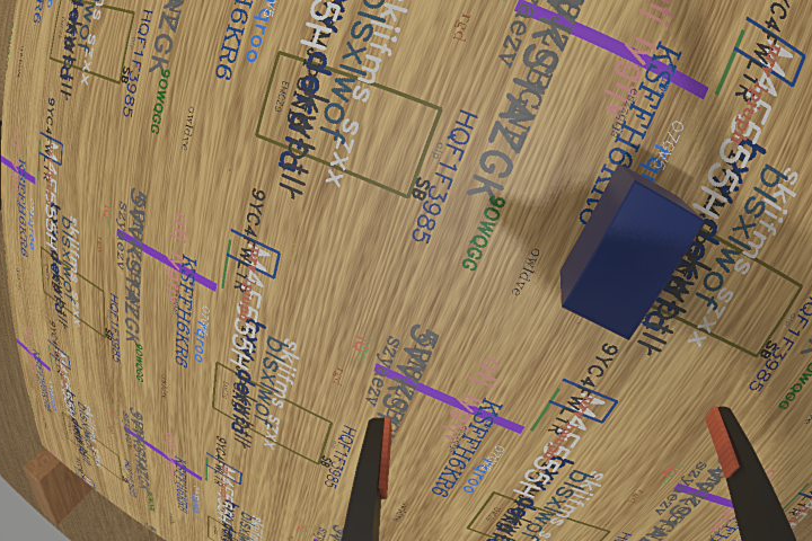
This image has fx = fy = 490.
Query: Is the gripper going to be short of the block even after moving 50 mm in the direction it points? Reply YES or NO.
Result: YES.
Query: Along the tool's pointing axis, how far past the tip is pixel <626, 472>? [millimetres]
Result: 61 mm.
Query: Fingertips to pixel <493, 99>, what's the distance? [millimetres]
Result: 153 mm.
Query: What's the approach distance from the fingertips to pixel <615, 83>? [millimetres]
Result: 142 mm.
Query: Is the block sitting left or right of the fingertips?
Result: Right.
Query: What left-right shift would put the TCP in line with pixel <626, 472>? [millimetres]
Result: 83 mm right.
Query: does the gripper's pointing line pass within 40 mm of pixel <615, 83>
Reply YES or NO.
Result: NO.
